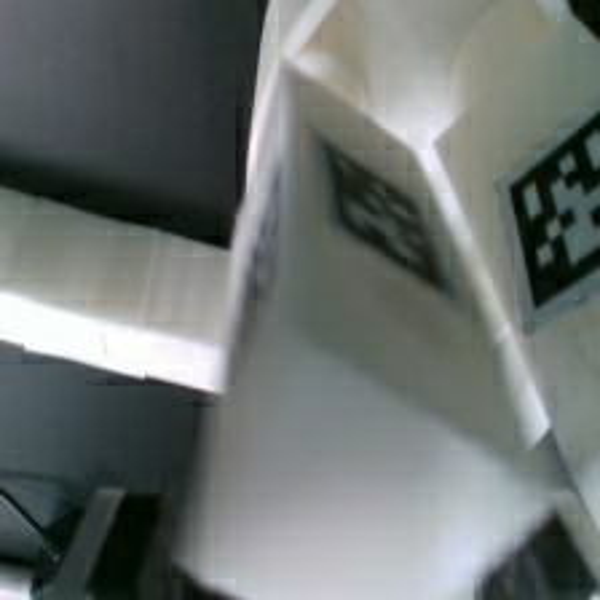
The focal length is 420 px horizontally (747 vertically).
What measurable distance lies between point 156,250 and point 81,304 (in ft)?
0.104

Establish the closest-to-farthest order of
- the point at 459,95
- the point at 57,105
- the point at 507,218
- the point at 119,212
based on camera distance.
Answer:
the point at 507,218
the point at 459,95
the point at 57,105
the point at 119,212

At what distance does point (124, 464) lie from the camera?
0.981 ft

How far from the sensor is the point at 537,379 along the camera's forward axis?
0.087m

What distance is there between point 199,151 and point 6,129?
0.256ft

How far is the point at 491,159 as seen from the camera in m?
0.113

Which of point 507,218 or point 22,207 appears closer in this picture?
point 507,218

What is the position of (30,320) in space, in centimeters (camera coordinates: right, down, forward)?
(-11.0, 0.6, 17.1)

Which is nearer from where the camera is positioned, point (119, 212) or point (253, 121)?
point (253, 121)

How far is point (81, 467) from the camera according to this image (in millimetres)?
306

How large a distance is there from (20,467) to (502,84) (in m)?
0.345

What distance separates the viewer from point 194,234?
0.190 meters

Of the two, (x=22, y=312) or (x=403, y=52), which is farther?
(x=22, y=312)

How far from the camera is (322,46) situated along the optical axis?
5.31 inches

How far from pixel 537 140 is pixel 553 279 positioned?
25 millimetres

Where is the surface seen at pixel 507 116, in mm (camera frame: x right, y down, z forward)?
(55, -27, 115)

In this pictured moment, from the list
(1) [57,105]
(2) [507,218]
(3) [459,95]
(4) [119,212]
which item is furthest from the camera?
(4) [119,212]

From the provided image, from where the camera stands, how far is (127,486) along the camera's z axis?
1.038ft

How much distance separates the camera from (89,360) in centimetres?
18.1

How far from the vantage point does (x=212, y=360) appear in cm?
17.8

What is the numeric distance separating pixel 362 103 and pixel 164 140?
0.259ft

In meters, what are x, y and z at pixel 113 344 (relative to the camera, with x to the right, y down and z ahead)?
(-0.079, 0.011, 0.175)

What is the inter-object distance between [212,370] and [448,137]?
0.108 meters
